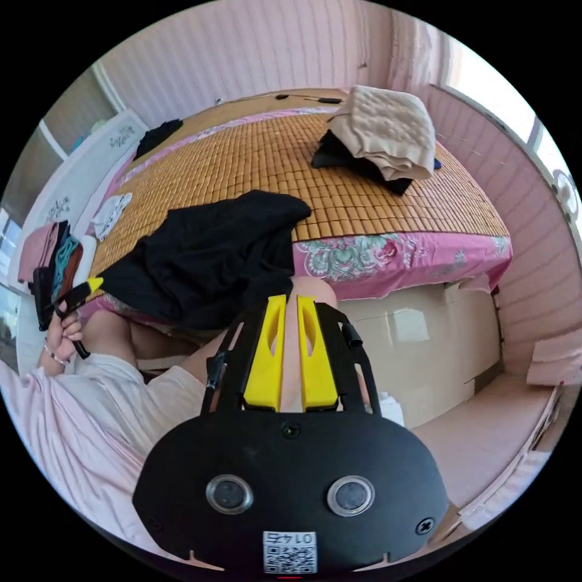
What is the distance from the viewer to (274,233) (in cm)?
30.4

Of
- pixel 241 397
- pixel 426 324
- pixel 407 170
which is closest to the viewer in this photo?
pixel 241 397

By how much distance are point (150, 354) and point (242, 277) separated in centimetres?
52.6

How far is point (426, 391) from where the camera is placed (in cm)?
62.9

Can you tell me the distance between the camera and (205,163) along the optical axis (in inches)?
16.90

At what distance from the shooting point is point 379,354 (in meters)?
0.701

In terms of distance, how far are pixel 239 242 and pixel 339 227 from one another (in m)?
0.187

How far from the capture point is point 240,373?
0.066 m

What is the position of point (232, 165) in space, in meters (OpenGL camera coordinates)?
(-0.179, 0.391, -0.403)

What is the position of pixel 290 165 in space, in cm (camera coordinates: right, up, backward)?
(-0.4, 34.1, -37.0)

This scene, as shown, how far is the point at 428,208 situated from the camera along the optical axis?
306 millimetres

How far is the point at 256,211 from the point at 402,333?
0.806 meters

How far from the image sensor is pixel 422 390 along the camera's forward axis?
0.635 metres

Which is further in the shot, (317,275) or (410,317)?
(410,317)

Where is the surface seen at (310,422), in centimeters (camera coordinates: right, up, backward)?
(0.6, -4.0, -4.5)

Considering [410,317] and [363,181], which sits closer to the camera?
[363,181]

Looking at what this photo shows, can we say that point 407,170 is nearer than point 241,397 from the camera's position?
No

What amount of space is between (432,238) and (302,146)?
45.0 centimetres

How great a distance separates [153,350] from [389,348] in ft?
3.227

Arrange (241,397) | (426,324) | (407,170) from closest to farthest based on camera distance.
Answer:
(241,397) < (407,170) < (426,324)

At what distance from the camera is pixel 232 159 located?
1.362ft

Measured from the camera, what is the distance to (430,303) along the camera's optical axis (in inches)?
28.73

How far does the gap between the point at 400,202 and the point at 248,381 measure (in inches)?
17.55
